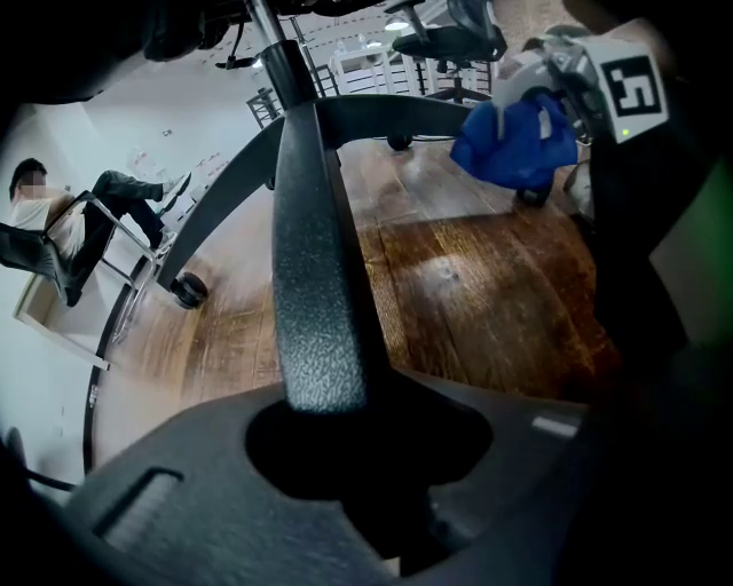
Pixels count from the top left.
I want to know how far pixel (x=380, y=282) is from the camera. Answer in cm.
18

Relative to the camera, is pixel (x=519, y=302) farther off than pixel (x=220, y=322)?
Nope.

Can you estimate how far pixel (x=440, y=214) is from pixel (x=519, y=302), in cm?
15

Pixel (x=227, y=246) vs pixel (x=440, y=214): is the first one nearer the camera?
Nope.

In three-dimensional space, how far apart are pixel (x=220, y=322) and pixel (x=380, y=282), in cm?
24

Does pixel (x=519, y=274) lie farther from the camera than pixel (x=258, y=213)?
Nope.

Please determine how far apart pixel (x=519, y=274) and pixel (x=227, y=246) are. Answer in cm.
52

